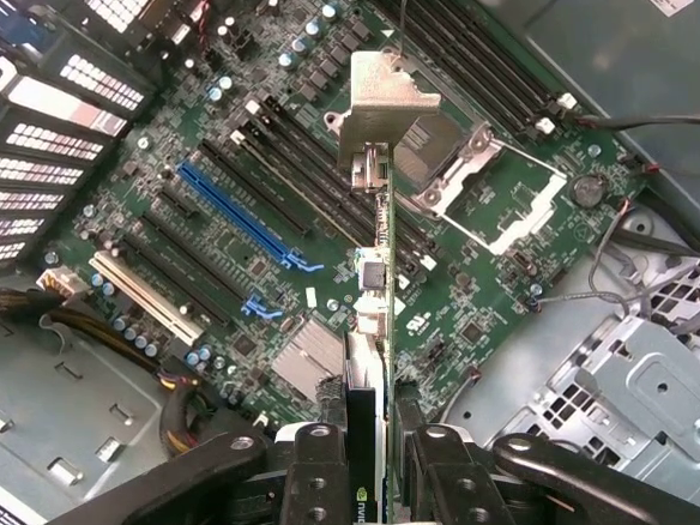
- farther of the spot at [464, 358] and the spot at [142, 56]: The spot at [464, 358]
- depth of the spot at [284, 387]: 33 cm
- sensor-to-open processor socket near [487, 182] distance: 32 cm
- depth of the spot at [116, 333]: 31 cm
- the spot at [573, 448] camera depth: 30 cm
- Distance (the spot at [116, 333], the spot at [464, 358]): 24 cm
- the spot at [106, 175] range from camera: 31 cm
